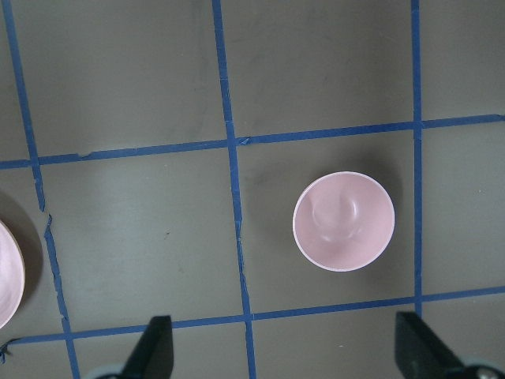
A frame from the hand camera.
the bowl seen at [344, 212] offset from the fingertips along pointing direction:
12.4 inches.
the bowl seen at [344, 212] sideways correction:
4.0 inches to the right.
